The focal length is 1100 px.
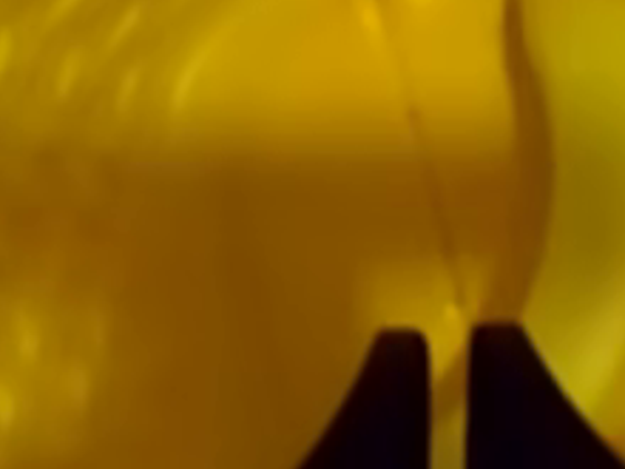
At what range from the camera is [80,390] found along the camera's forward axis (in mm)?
241

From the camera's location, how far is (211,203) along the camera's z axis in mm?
272

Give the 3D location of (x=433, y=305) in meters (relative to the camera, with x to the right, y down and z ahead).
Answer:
(0.029, 0.017, 0.268)

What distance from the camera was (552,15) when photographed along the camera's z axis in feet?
0.800

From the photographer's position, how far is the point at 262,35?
0.270 metres

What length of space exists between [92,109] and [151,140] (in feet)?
0.064

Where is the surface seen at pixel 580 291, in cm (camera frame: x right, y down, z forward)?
(5.8, 1.3, 23.3)

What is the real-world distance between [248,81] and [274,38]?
0.040 ft

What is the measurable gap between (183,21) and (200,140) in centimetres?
3.0

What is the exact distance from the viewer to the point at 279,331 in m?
0.275

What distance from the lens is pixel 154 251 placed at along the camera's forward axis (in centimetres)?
26.2

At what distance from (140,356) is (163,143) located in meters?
0.052

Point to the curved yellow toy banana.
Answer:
(615, 160)

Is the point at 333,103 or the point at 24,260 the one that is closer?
the point at 24,260

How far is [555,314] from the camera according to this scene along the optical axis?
0.768ft

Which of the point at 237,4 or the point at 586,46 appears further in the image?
the point at 237,4

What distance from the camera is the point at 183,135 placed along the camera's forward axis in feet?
0.885
